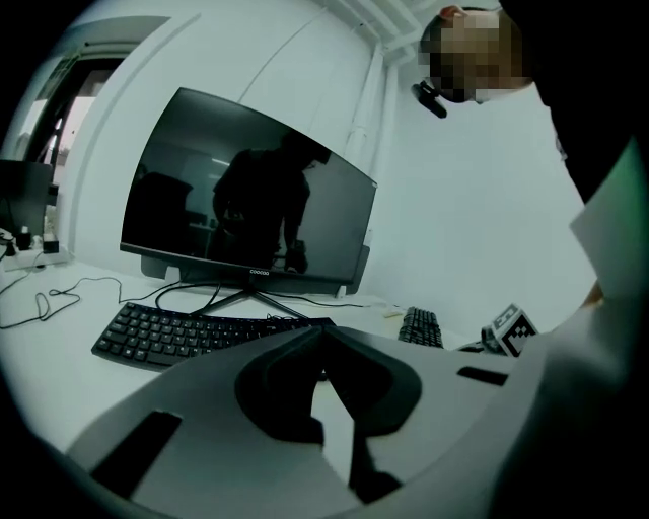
Is the big dark monitor at (249, 213) less than 64 cm from the camera? Return JSON.

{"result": true}

Distance of the point at (448, 321) from camera < 99 cm? Return JSON.

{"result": true}

Where along the depth axis is the point at (453, 234), counting from the camera, in cm? Return JSON.

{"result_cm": 62.6}

Length of the straight line joining the point at (439, 174) and the big dark monitor at (249, 213), in cm? Return JSON.

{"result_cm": 99.6}

Distance of the point at (437, 304) from camera < 30 cm? Return JSON.

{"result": false}

